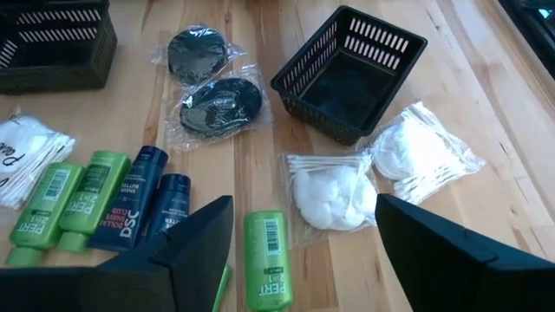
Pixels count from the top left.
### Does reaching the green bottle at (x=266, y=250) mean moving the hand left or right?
Easy: left.

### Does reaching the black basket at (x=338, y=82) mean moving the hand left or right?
Easy: right.

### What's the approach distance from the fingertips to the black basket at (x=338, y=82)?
265 mm from the fingertips.

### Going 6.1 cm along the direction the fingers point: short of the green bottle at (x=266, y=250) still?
Yes

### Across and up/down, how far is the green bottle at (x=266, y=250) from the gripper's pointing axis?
The gripper should go 25 mm left and 102 mm down.

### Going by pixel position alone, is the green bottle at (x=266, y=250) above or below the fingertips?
In the camera image, the green bottle at (x=266, y=250) is below the fingertips.

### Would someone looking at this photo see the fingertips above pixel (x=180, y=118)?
No.

